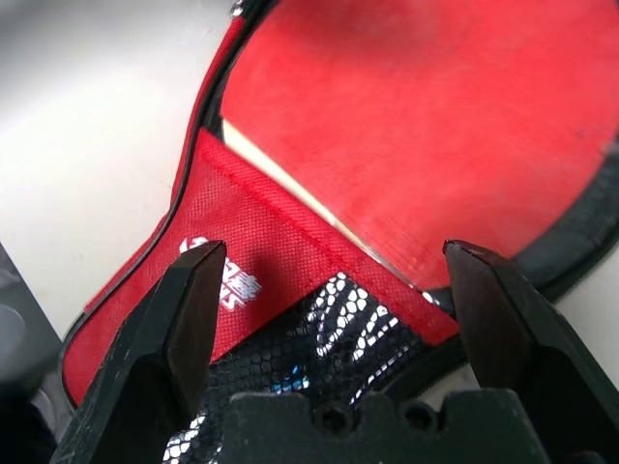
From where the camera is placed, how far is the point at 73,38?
0.191m

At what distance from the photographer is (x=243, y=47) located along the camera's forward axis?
0.166 meters

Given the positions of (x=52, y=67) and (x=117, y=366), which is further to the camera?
(x=52, y=67)

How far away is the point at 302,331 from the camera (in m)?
0.137

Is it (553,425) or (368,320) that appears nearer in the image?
(553,425)

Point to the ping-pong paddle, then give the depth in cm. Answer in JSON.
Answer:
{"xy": [406, 126], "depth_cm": 14.6}

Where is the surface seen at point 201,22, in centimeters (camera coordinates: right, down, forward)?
(-4.8, -9.8, 17.7)

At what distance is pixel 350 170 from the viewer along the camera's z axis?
0.482 feet

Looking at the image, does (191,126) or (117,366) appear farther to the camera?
(191,126)

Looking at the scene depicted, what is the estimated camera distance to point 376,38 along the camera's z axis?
155mm

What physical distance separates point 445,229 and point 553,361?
6.8 centimetres

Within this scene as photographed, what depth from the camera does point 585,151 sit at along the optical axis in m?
0.130

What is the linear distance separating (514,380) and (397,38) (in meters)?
0.131

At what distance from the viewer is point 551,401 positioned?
0.074 meters

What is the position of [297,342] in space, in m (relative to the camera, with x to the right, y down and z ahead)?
(-0.002, 0.040, 0.136)

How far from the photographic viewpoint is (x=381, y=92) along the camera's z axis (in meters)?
0.151

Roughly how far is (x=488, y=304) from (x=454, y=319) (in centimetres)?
3.7

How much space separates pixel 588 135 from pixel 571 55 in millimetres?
32
